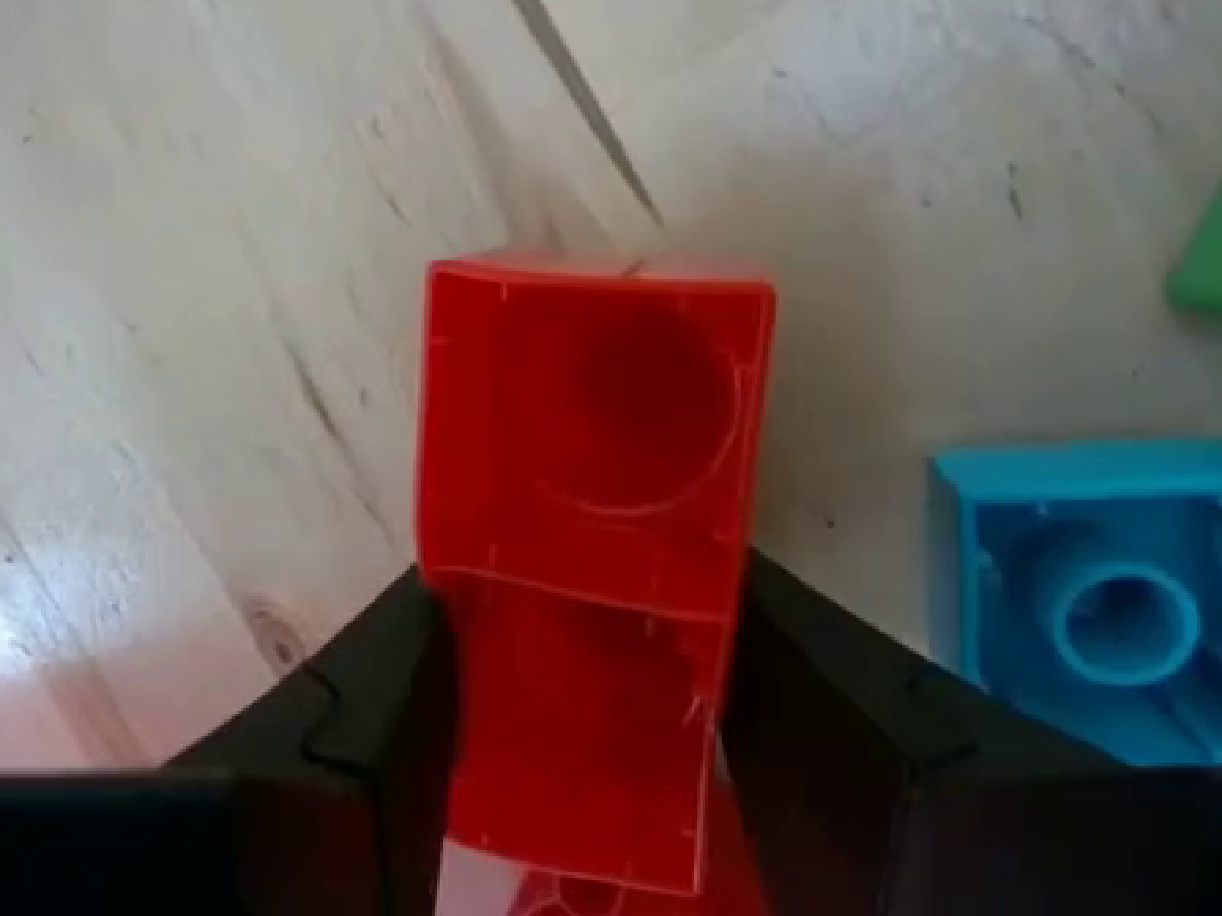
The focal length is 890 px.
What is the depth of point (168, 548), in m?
0.14
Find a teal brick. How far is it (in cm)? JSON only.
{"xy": [1124, 597], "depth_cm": 9.1}
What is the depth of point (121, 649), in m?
0.15
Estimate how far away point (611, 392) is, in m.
0.08
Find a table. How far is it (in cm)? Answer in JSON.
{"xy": [36, 343], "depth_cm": 13.9}
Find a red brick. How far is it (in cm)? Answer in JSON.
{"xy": [594, 518], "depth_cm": 8.5}
